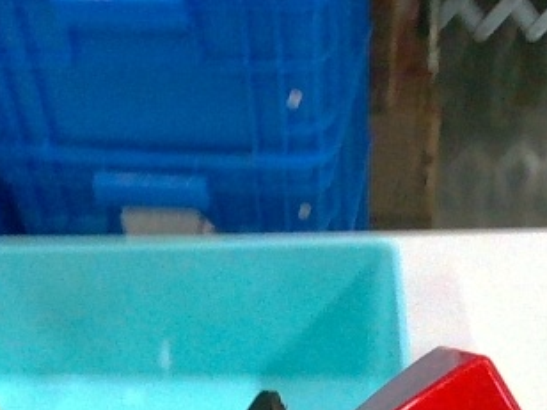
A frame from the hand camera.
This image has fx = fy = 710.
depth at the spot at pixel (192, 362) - 17.6 inches
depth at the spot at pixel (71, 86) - 25.0 inches
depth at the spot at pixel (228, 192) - 25.5 inches
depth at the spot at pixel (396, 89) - 41.3 inches
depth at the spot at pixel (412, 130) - 40.9 inches
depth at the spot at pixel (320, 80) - 23.7 inches
